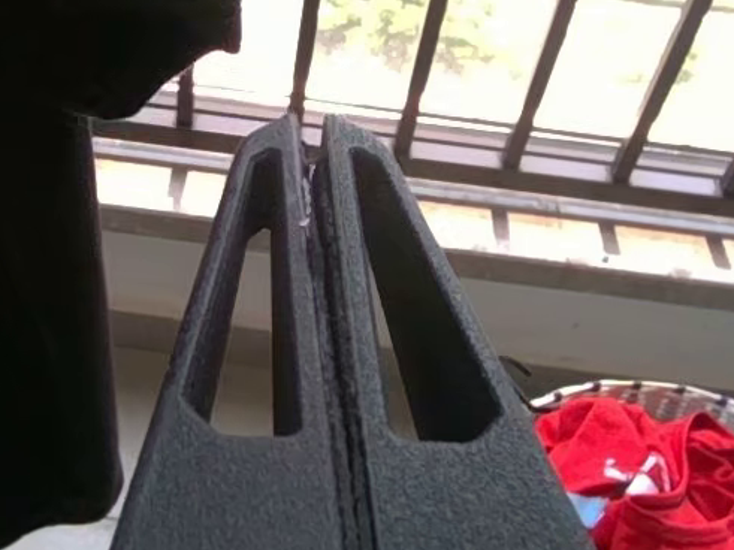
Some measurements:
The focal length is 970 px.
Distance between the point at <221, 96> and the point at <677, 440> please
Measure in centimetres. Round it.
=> ~60 centimetres
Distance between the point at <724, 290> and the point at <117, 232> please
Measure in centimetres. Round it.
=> ~68 centimetres
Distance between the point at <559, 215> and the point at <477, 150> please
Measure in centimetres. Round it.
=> ~13 centimetres
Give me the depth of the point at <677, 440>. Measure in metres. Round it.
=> ~0.88 metres
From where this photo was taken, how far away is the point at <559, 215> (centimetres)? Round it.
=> ~117 centimetres
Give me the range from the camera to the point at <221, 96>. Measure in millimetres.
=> ~1117 millimetres
